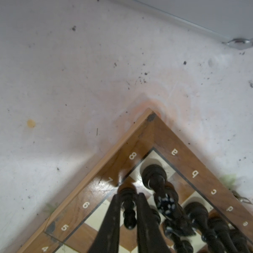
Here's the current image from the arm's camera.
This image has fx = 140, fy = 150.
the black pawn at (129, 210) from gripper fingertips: 4 millimeters
